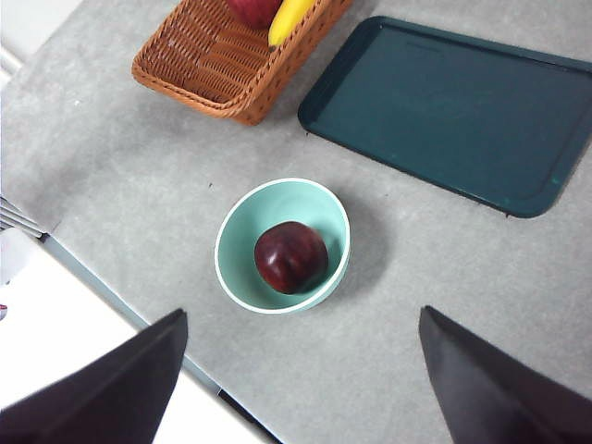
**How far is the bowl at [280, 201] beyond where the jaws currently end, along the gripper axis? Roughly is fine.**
approximately 269 millimetres

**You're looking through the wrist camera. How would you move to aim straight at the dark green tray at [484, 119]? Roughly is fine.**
right by 168 millimetres, then up by 19 millimetres

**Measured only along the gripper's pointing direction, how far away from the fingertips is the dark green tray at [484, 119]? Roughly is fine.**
approximately 292 millimetres

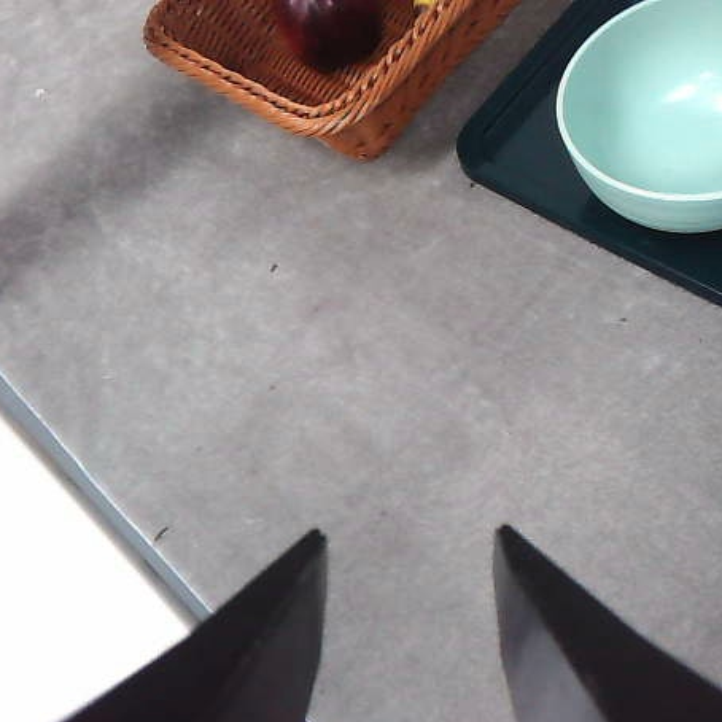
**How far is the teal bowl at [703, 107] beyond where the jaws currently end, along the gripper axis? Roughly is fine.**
approximately 279 millimetres

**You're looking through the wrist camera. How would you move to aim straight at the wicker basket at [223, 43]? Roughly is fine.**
left by 120 millimetres, then up by 106 millimetres

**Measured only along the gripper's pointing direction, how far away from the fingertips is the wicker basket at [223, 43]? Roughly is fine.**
approximately 416 millimetres

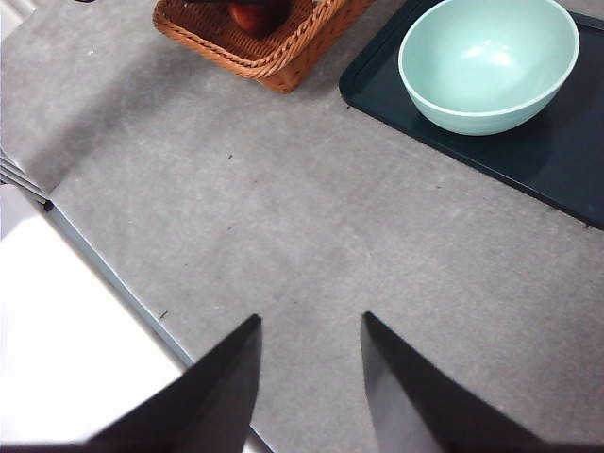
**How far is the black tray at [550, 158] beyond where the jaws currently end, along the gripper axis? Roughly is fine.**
approximately 207 millimetres

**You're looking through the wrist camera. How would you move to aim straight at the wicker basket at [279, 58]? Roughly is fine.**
left by 25 millimetres, then up by 73 millimetres

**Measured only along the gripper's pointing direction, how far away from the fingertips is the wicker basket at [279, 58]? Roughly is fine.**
approximately 281 millimetres

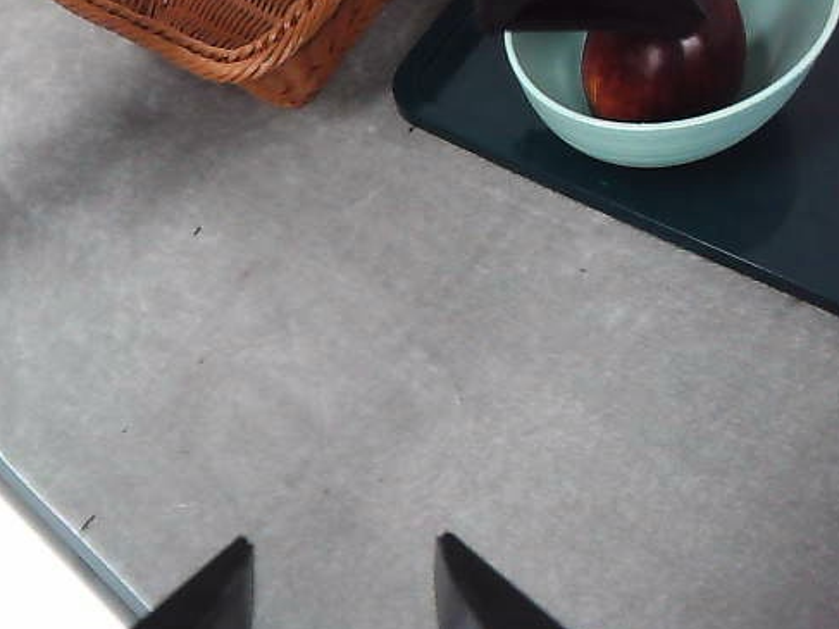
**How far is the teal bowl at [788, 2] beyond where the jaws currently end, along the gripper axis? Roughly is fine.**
approximately 227 millimetres

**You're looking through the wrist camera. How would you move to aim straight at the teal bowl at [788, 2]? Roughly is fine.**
right by 172 millimetres, then up by 98 millimetres

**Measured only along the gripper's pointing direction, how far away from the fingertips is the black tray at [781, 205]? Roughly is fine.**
approximately 207 millimetres

